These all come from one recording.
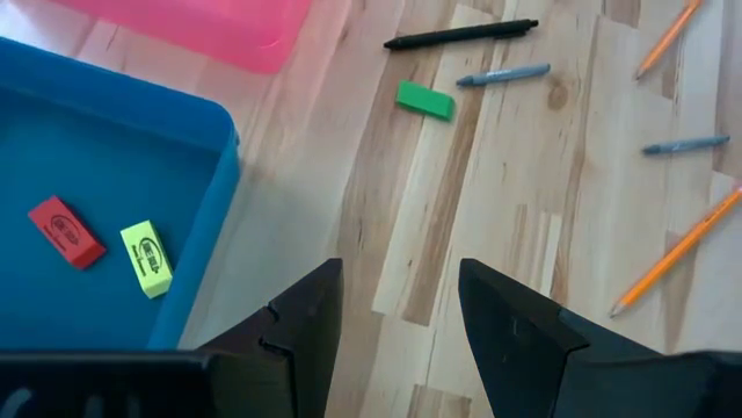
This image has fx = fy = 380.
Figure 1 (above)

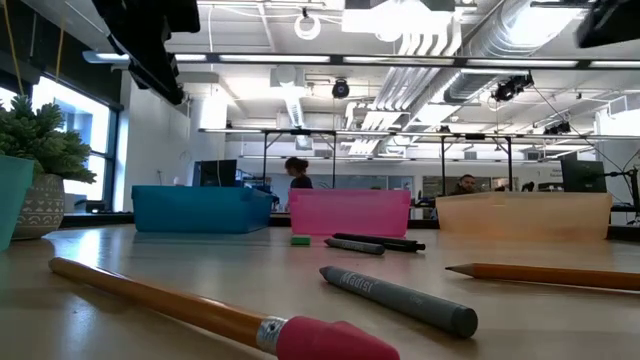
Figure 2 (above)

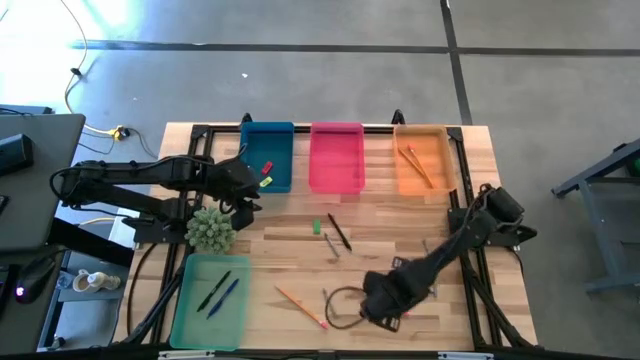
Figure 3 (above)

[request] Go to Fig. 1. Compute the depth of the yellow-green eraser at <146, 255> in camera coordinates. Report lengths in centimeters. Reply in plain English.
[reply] About 25.0 cm from the camera.
